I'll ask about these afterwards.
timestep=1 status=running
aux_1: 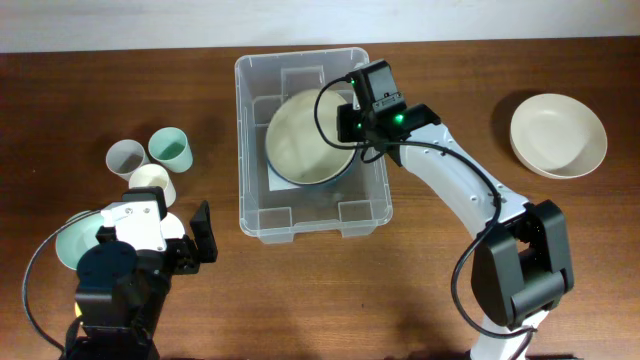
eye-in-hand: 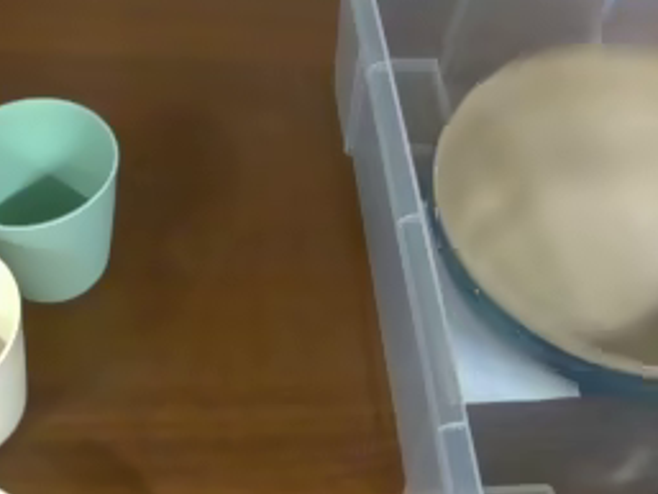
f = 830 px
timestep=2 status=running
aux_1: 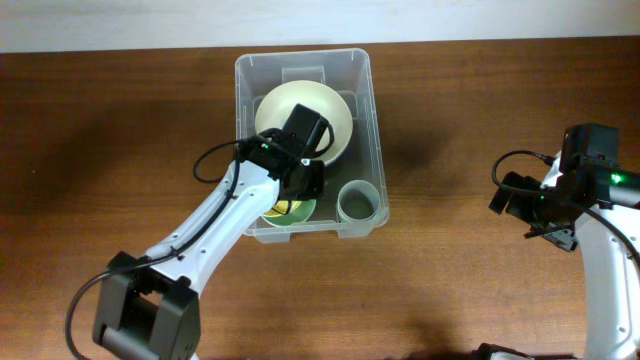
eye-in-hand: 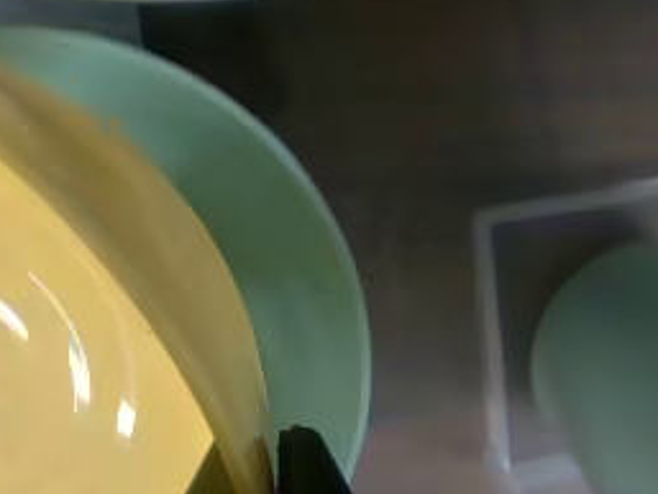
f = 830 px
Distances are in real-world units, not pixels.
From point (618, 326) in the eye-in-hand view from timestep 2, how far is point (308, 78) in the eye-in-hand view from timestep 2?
91 millimeters

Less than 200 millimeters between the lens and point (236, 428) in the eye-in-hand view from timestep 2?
yes

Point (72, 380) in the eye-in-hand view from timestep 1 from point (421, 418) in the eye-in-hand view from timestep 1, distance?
171 millimeters

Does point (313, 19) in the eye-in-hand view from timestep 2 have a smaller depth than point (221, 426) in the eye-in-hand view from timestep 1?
yes

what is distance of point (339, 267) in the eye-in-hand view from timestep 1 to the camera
456 millimeters

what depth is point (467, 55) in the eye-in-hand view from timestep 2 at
206 millimeters

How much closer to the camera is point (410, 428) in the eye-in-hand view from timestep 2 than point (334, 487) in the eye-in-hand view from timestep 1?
162 millimeters

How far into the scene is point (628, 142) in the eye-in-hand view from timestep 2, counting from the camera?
219 millimeters

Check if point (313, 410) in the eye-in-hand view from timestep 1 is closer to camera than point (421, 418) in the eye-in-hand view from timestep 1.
no

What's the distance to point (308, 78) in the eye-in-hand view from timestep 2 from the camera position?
200 millimeters

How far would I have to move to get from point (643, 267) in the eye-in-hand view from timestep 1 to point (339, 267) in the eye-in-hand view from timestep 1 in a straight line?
162 millimeters

